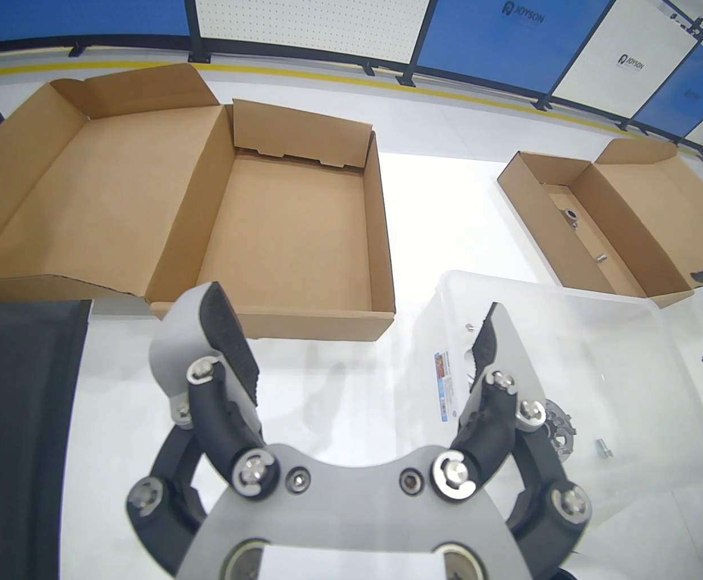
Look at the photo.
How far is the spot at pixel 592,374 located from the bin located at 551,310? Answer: 5.1 in.
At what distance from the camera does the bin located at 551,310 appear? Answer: 12.8 in.
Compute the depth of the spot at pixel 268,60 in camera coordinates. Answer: 60.9 in.
